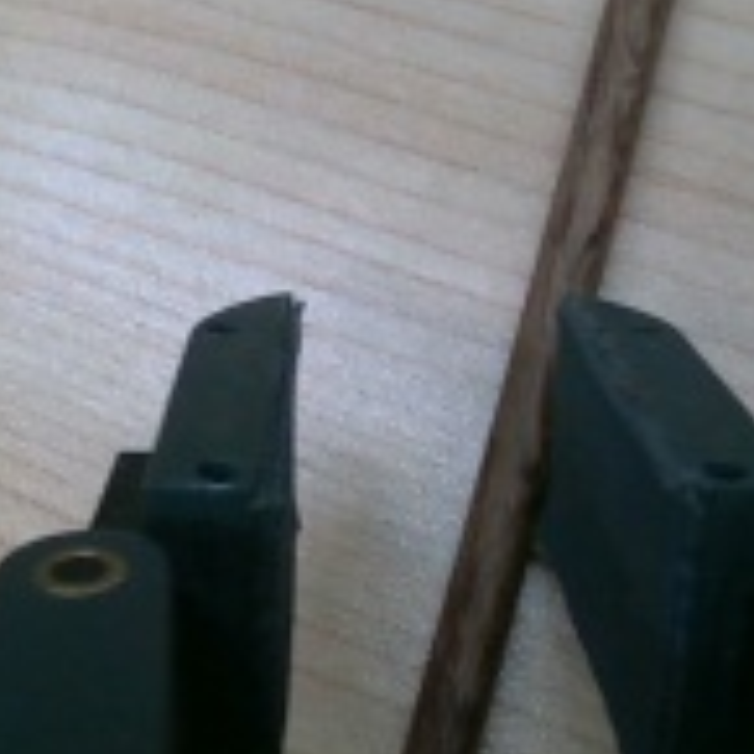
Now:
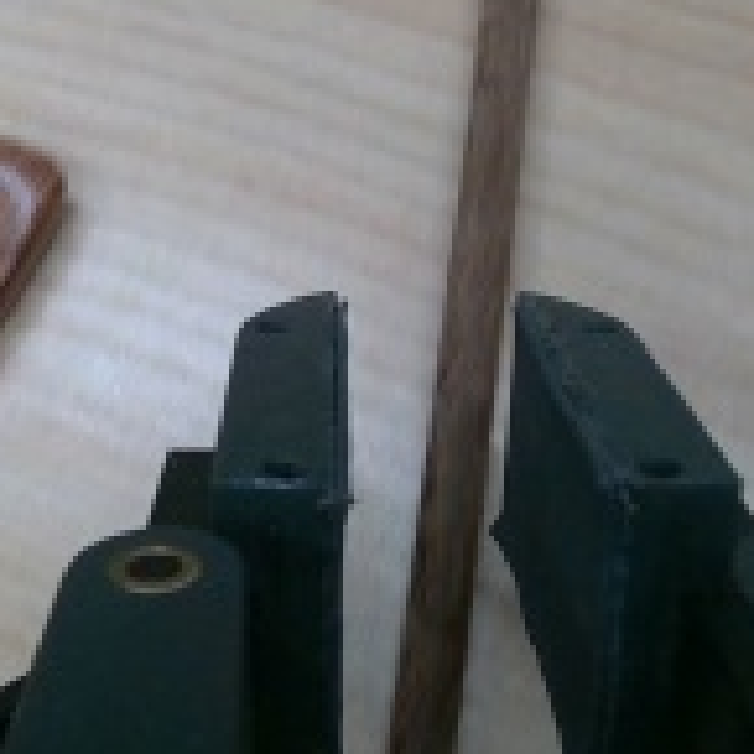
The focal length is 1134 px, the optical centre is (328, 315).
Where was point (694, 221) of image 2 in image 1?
[524, 6]
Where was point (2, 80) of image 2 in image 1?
out of view
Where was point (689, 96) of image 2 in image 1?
out of view
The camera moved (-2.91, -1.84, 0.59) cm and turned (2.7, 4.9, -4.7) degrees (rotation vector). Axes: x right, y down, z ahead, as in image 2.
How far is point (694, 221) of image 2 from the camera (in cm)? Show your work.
Same point in image 1: (524, 6)
Lens distortion: small
Corrected for the turn = (524, 6) rotated by (-2.7, -4.9, 4.7) degrees = (446, 79)
Parallax in x = 446 − 694 = -248 px
Pixels from centre = 446 − 328 = 118 px
Depth = (focal length × move right − pixels from centre × move ahead) ÷ parallax = (1134 × (-2.91) − 118 × 0.59) ÷ (-248) = (-3299.94 − 69.62) ÷ (-248) = -3369.56 ÷ (-248) = 13.6 cm
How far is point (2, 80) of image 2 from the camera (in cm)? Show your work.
Same point in image 1: out of view, so can't triangulate
Depth ≈ 14.9 cm
